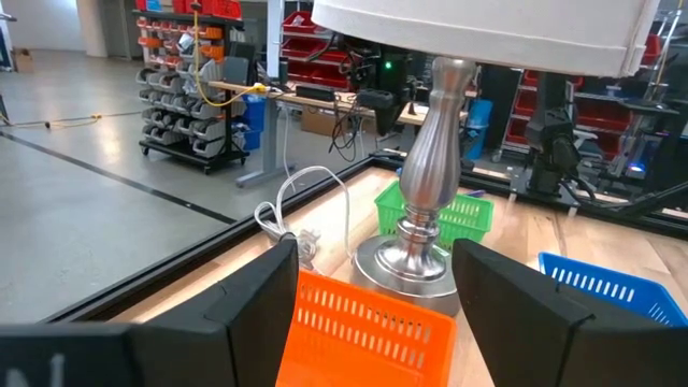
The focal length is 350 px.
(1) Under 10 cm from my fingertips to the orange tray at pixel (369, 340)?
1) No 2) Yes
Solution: 1) No
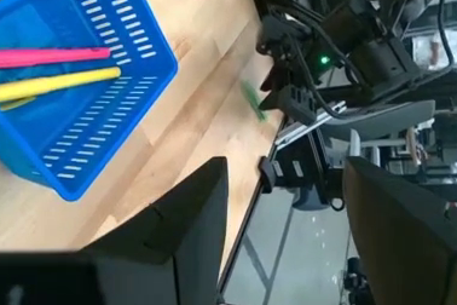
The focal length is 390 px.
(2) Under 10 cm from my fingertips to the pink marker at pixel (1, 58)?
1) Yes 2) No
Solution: 2) No
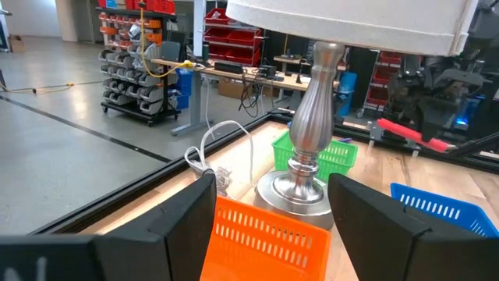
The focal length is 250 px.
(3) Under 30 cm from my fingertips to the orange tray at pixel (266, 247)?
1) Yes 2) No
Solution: 1) Yes
